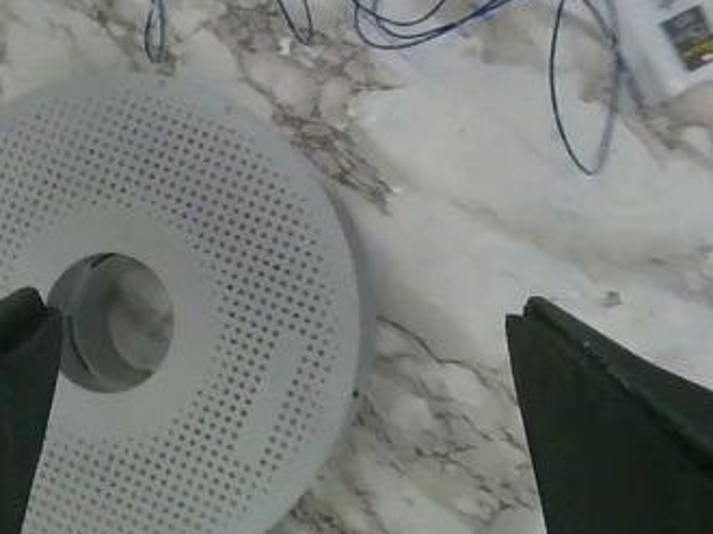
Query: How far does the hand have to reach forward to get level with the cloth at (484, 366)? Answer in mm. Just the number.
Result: No cloth visible
